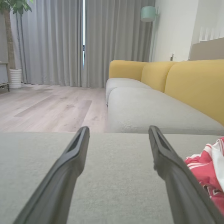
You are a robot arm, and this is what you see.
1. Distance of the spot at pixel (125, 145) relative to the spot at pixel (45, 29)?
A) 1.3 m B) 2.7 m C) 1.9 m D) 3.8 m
D
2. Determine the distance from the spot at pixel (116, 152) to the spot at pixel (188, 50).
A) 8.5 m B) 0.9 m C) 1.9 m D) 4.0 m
C
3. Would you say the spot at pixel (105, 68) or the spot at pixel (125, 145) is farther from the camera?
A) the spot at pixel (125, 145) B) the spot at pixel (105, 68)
B
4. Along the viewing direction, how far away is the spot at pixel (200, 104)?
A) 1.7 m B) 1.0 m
B
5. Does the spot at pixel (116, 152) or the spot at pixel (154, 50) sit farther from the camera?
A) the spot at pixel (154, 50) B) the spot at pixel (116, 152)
A
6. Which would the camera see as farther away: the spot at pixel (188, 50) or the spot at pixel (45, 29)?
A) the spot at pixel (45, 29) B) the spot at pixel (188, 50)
A
